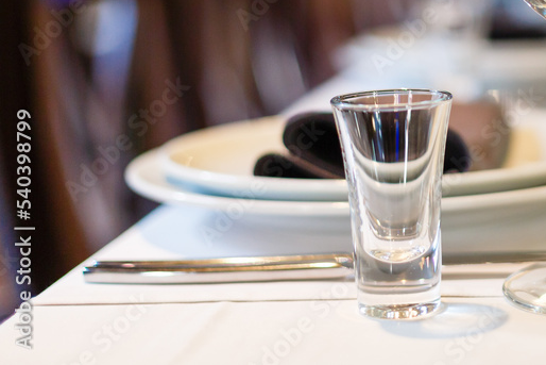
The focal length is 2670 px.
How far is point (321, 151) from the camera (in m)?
1.096
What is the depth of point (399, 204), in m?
0.981
